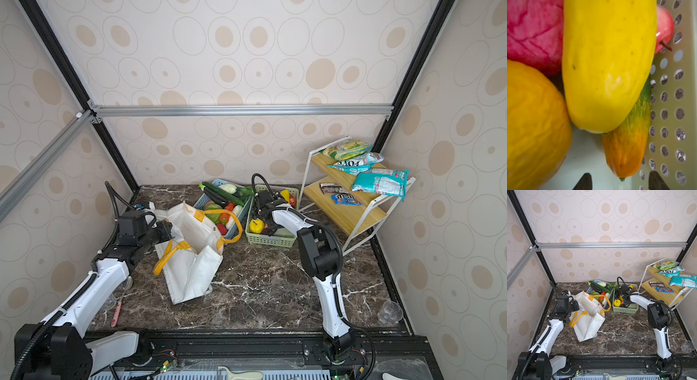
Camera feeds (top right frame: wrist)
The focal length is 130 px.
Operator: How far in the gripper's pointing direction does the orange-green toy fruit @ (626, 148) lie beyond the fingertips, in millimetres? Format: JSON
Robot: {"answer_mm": 16}
